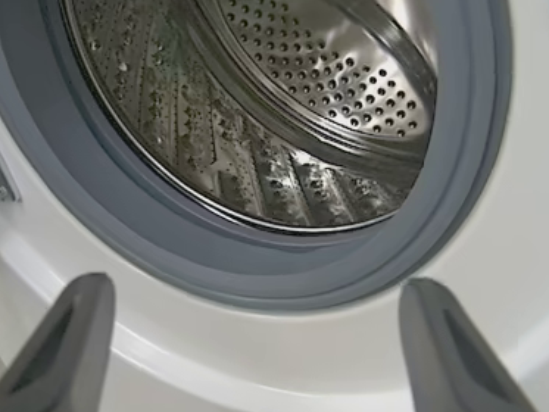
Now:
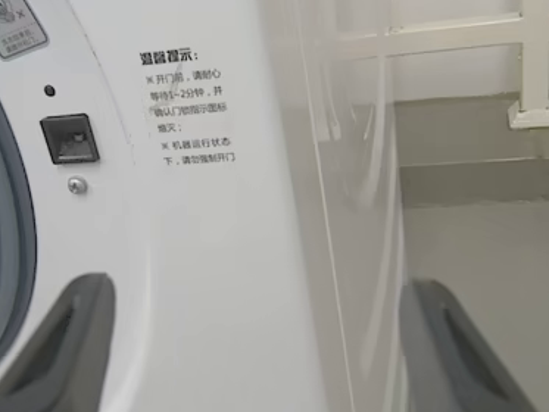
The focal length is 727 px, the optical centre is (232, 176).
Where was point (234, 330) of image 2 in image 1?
out of view
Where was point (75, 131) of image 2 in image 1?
out of view
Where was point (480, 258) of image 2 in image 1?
out of view
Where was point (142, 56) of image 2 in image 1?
out of view
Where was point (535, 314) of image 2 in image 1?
out of view
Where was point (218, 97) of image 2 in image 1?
out of view
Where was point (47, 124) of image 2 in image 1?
out of view
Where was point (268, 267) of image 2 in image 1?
out of view
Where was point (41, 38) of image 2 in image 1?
out of view
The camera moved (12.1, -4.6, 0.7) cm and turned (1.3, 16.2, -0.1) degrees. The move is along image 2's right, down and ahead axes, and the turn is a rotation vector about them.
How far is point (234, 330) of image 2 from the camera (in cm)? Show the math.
Same point in image 1: out of view, so can't triangulate
Depth ≈ 31.0 cm
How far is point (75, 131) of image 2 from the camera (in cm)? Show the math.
Same point in image 1: out of view, so can't triangulate
Depth ≈ 30.1 cm
